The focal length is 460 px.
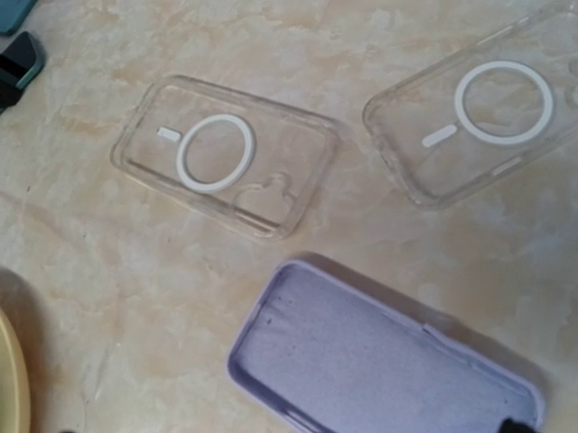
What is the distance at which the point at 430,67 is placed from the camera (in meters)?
0.262

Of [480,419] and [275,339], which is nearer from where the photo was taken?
[480,419]

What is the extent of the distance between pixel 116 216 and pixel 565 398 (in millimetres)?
287

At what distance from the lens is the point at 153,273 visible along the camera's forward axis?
0.282 metres

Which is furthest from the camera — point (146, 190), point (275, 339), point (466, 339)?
point (146, 190)

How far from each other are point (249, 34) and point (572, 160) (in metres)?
0.227

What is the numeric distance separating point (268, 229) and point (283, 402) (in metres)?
0.096

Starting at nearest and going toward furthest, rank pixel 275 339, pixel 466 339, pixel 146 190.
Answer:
1. pixel 466 339
2. pixel 275 339
3. pixel 146 190

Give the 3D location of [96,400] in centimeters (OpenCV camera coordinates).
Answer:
(-11.9, 11.7, 26.8)

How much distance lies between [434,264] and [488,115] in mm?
90

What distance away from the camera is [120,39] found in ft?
1.207

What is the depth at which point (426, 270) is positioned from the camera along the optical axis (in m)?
0.228

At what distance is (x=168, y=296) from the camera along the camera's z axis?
0.898ft

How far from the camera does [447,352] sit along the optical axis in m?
0.210

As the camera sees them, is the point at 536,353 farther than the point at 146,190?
No

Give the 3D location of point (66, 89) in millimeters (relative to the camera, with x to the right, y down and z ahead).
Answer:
(-191, -111, 372)

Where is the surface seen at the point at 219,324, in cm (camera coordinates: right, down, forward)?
(-3.7, 6.1, 25.7)

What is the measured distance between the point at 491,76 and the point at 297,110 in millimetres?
119

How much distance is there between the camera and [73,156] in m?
0.341

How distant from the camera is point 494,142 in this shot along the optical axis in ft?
0.771

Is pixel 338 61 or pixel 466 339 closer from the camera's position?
pixel 466 339

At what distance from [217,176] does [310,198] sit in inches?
2.54

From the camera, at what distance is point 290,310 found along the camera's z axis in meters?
0.243
